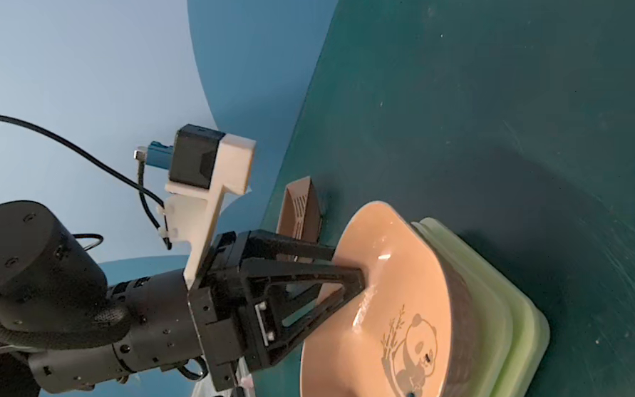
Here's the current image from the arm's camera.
- pixel (x=494, y=123)/pixel (x=623, y=175) farther from lens: pixel (x=494, y=123)
- pixel (x=197, y=303) vs pixel (x=321, y=366) farther: pixel (x=321, y=366)
- camera range to pixel (x=73, y=95): 0.717 meters
- pixel (x=239, y=184) camera distance: 0.288 meters
- pixel (x=202, y=234) depth estimate: 0.300 meters
